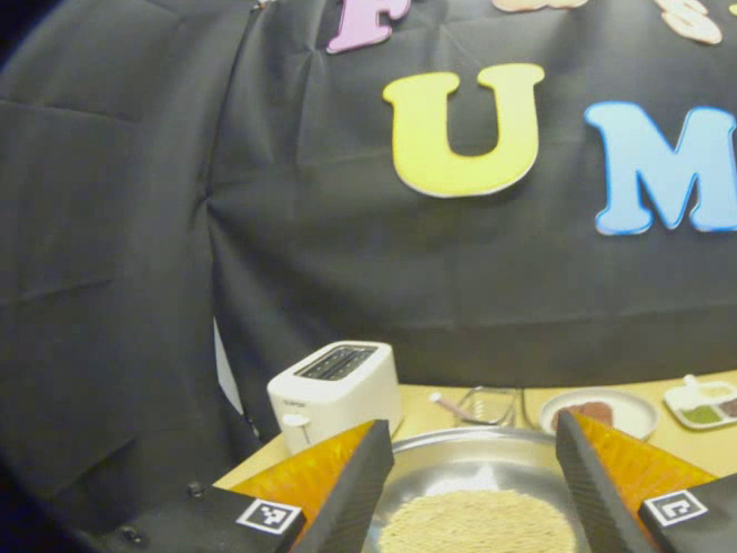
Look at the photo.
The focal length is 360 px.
What's the range from the camera to the steel pot @ (478, 529)? (in cm) Format: JSON
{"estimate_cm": 27}
How far is point (587, 104) from me, looking through this camera? (in cm) Format: JSON
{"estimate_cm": 54}
Let me know the depth of point (231, 289). (in cm) Format: JSON
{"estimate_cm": 90}
Need the farther of point (726, 395) and point (561, 501) from the camera. Format: JSON
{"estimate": "point (726, 395)"}
Could you estimate how far point (644, 223) is from the camera? (in cm) Format: JSON
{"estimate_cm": 52}
How much distance separates the camera from point (542, 102)? (in cm) Format: JSON
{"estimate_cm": 58}
